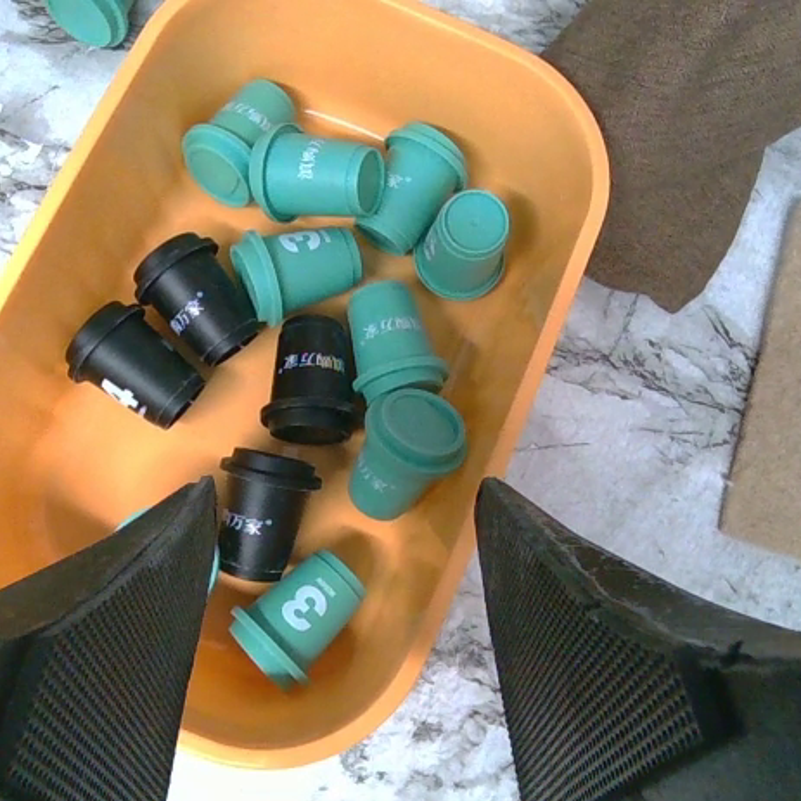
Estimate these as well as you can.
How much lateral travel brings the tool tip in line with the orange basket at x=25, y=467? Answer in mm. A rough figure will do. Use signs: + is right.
-116
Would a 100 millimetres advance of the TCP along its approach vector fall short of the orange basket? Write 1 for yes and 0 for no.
0
